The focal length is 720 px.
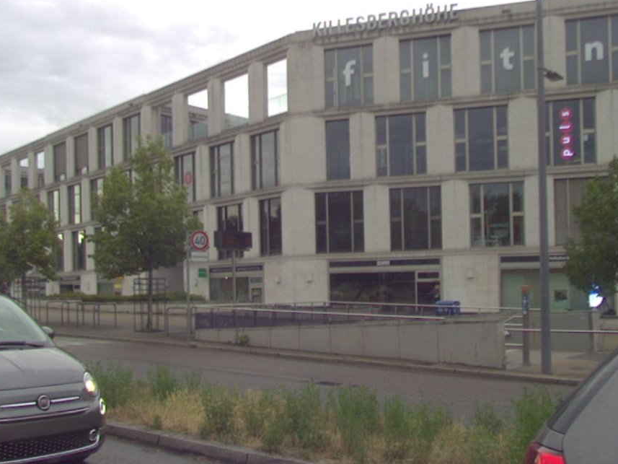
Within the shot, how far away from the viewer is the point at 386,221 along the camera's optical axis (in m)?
39.5

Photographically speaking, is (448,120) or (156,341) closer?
(156,341)

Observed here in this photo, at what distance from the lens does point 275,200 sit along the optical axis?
42.4 m

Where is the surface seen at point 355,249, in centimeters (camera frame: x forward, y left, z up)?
(4013, -255, -93)

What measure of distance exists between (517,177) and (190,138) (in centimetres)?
2496

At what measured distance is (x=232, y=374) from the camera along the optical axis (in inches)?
562

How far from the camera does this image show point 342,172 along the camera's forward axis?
43.9 meters

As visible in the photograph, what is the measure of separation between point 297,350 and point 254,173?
1048 inches

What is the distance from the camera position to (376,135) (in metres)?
40.4

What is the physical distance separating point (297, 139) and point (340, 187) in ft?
12.2

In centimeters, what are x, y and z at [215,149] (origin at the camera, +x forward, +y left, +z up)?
(4690, 611, 522)

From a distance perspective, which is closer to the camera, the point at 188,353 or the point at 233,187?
the point at 188,353

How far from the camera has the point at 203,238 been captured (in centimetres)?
2136

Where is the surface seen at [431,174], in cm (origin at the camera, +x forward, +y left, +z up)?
(3906, -652, 295)

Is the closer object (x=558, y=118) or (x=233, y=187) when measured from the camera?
(x=558, y=118)

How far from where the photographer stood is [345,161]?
44001 mm

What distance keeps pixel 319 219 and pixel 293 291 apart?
421cm

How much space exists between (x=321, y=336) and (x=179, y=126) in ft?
112

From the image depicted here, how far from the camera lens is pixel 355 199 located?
41444 mm

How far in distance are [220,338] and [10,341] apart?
14540 millimetres

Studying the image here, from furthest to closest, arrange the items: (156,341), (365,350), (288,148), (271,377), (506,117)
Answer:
(288,148) → (506,117) → (156,341) → (365,350) → (271,377)

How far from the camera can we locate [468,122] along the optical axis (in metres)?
39.2

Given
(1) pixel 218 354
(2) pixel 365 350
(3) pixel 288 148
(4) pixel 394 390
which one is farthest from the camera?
(3) pixel 288 148
